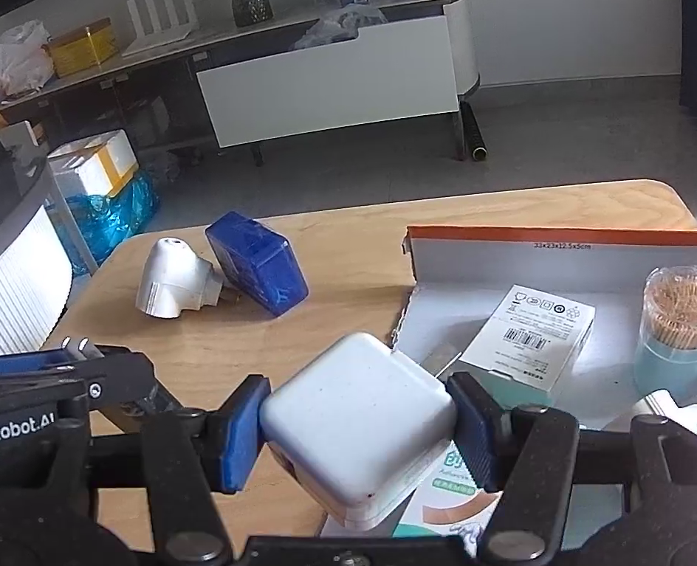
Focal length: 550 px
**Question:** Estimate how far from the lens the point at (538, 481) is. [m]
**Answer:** I'd estimate 0.072 meters.

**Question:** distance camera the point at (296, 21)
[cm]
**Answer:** That's 120.5 centimeters.

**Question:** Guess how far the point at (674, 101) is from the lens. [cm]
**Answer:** It's about 143.0 centimeters away.

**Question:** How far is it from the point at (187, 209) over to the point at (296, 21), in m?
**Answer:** It comes to 0.592 meters.

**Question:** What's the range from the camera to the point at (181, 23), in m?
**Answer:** The depth is 1.481 meters.

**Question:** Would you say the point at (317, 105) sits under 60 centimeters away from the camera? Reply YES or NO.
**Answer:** NO

